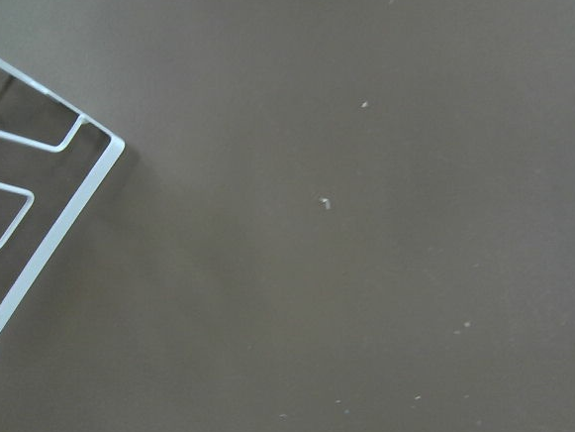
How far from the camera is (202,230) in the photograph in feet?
0.901

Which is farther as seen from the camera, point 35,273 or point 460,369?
point 35,273

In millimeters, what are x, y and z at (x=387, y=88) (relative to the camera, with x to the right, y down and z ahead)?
(59, -75, 273)

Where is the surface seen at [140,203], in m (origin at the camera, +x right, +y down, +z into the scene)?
(-0.090, -0.008, 0.281)

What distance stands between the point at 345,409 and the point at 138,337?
0.127 meters

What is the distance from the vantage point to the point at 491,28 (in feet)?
0.890

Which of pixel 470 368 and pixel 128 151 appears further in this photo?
pixel 128 151

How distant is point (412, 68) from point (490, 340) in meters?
0.160

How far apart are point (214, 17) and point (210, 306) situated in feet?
0.588

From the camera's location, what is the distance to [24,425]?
27.2cm

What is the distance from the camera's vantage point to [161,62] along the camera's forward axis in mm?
292

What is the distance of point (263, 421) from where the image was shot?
25.6 centimetres

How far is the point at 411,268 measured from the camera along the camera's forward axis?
0.258 meters

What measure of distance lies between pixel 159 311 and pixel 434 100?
20.3 cm

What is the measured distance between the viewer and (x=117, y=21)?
299 mm

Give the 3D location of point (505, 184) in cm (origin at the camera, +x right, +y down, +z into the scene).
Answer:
(12.2, -1.7, 25.8)

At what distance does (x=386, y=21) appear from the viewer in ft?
0.915

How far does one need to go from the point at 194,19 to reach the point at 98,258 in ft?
0.526

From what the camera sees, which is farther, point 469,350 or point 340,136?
point 340,136

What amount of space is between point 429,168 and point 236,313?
0.139m

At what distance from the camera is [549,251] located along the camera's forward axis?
0.251 meters
